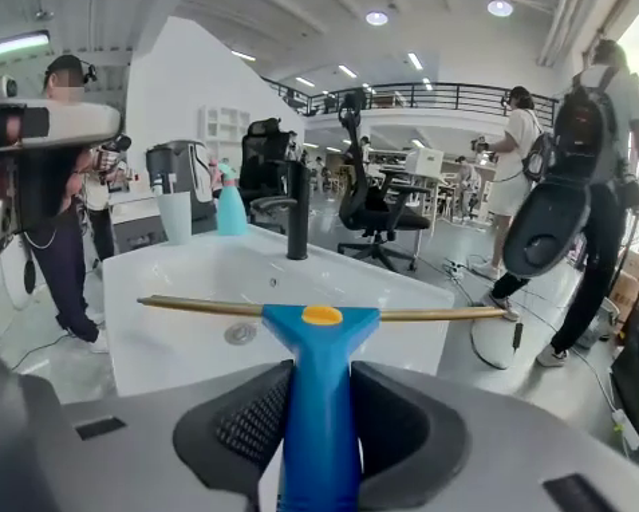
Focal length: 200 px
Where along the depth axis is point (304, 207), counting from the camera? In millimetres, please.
~393 millimetres
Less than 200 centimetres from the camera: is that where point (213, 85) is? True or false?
false
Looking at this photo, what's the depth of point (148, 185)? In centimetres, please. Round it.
~177 centimetres
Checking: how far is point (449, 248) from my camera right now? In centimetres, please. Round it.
~234 centimetres
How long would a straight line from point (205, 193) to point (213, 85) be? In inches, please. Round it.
~100 inches
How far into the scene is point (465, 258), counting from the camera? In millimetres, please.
~2067 millimetres
